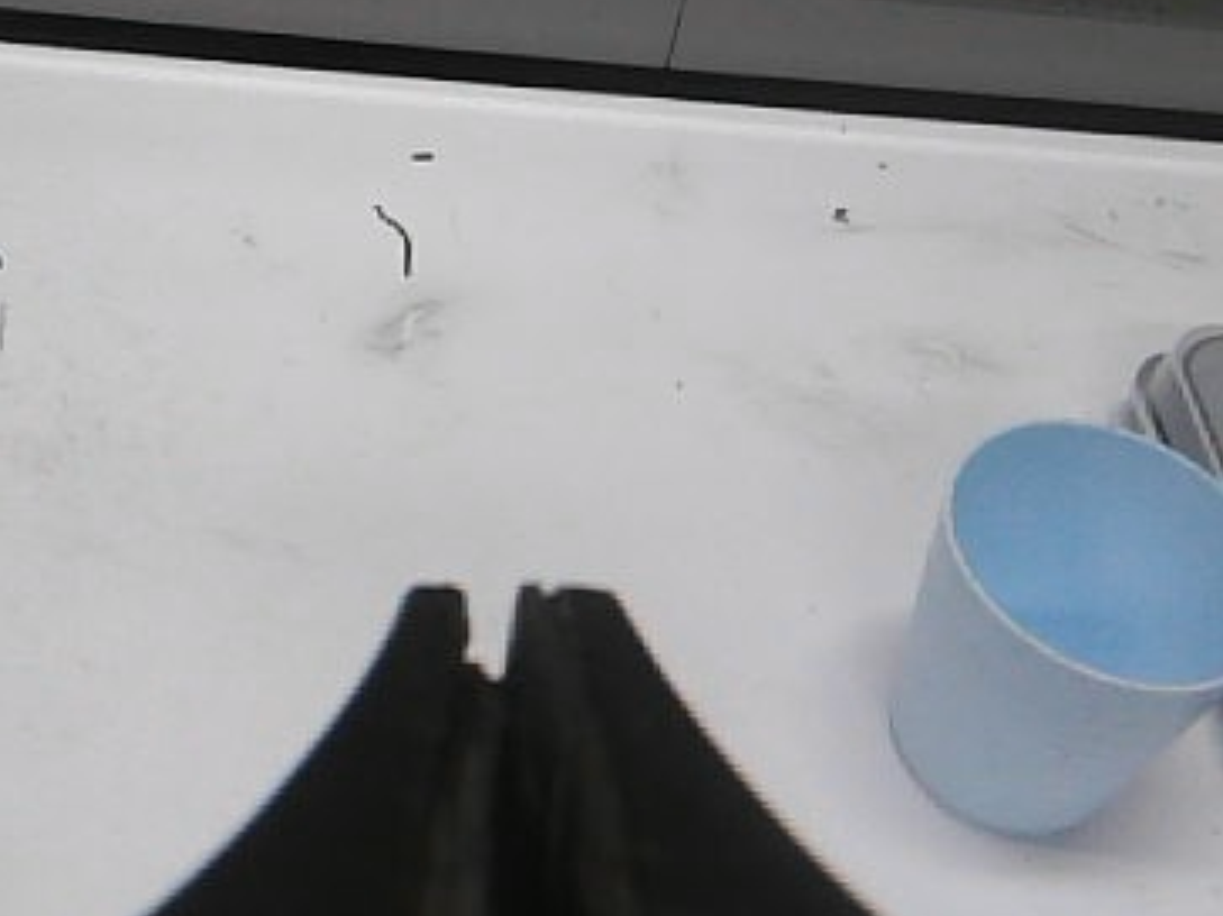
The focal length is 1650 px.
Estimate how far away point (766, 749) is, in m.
0.42
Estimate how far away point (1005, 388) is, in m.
0.52
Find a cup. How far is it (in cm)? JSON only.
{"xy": [1100, 597], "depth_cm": 42.4}
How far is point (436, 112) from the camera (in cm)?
58.9
